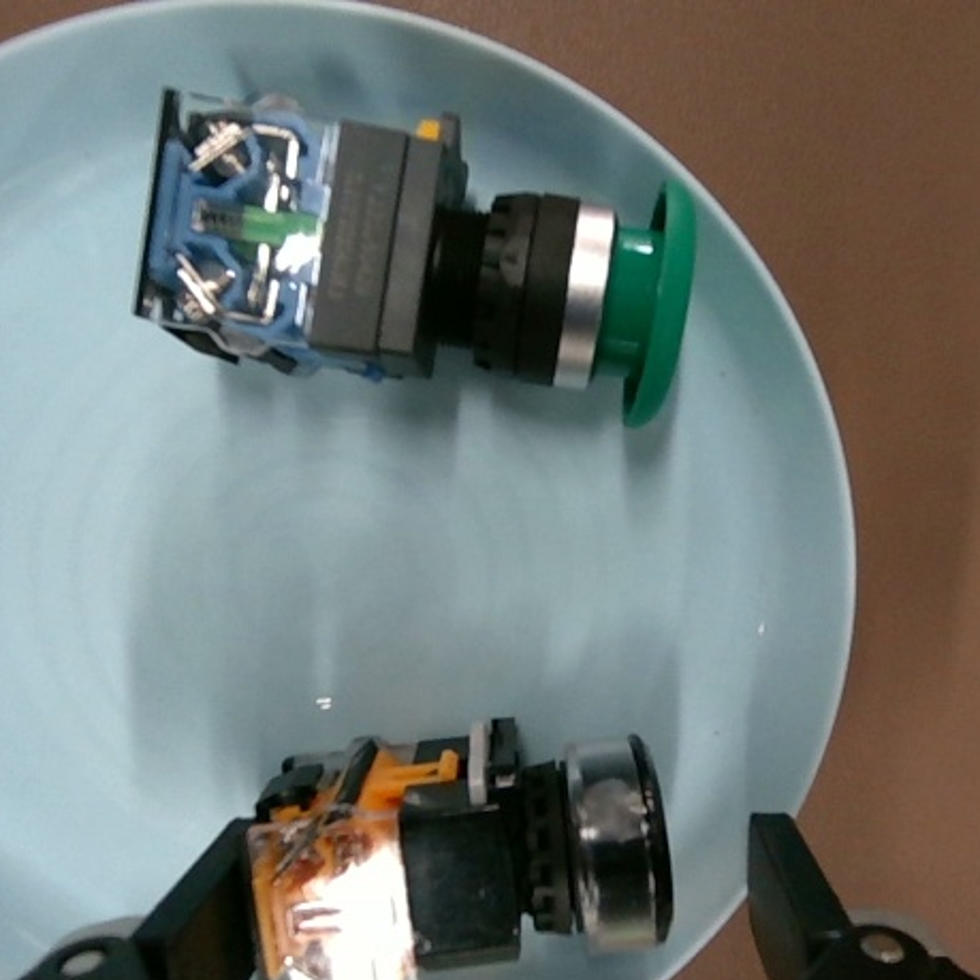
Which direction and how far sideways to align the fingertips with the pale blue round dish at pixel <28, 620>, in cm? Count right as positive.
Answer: -8.5
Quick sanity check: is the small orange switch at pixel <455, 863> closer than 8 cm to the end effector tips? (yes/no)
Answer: Yes.
